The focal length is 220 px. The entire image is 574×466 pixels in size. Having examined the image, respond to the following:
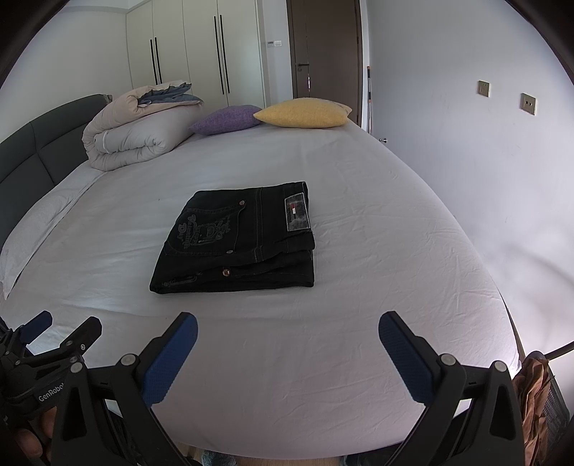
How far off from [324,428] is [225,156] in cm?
82.7

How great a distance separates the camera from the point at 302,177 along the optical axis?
0.54 meters

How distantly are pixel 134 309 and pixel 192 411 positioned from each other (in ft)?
0.68

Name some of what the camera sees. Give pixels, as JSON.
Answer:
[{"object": "wall", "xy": [484, 161]}]

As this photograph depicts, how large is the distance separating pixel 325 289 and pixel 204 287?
17.2 centimetres

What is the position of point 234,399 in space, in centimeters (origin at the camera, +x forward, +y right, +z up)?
(19.7, -6.0, -17.0)

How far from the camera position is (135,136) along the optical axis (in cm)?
85.5

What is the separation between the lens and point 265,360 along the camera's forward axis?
0.757ft

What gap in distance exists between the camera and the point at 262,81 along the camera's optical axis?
207.3cm

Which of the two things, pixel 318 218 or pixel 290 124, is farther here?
pixel 290 124

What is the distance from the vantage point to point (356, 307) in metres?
0.27

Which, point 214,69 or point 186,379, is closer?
point 186,379

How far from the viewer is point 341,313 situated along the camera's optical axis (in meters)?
0.27

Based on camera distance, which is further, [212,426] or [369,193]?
[369,193]

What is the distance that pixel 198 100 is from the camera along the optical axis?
3.917 ft

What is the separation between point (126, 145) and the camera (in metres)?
0.88

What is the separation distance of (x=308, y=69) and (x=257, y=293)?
9.519 ft

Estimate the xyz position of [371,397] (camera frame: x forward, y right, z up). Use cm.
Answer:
(18.6, 9.1, -16.4)
